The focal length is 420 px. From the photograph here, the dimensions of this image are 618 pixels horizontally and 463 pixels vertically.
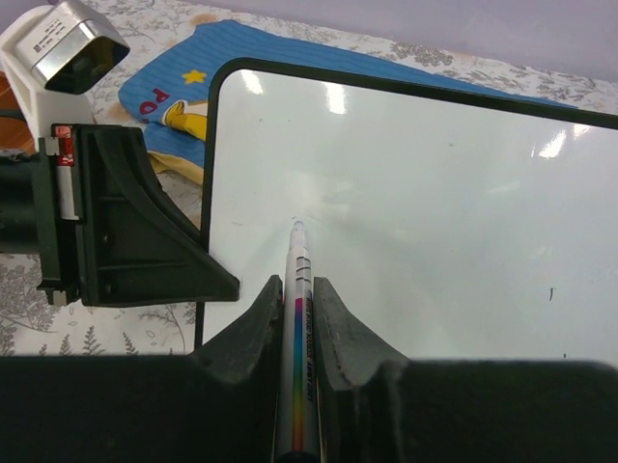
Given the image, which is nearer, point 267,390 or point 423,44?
point 267,390

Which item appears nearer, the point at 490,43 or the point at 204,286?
the point at 204,286

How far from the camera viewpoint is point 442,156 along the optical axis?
0.196 metres

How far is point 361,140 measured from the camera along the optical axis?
204 millimetres

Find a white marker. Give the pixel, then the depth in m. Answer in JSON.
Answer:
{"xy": [298, 253], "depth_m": 0.172}

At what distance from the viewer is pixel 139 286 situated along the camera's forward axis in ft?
0.765

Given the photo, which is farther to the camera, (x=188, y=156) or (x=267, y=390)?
(x=188, y=156)

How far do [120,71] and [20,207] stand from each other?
1.256ft

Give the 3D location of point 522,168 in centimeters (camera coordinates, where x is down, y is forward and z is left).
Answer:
(-2.8, 18.7, -9.5)

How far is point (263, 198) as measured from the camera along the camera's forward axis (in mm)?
229

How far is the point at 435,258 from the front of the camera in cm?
21.3

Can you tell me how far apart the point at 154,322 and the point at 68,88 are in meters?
0.192

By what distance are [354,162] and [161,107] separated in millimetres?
318

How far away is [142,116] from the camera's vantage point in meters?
0.447

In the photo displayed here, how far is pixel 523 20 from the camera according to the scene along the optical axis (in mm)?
487

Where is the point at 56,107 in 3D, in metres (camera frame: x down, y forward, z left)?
(-0.063, 0.209, 0.128)

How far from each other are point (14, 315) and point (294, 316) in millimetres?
330

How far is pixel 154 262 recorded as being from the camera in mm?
229
